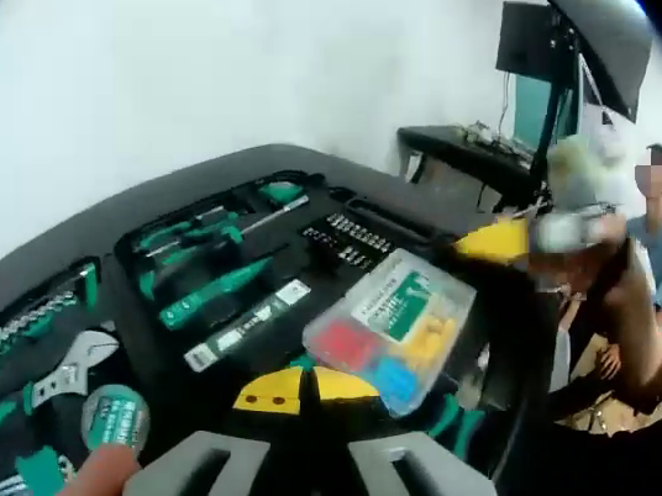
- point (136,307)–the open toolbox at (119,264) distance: 69 mm
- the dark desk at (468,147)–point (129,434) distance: 1254 mm
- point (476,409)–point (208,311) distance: 196 mm
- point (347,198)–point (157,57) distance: 452 mm
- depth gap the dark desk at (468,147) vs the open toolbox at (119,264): 775 mm
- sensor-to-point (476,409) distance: 123 mm
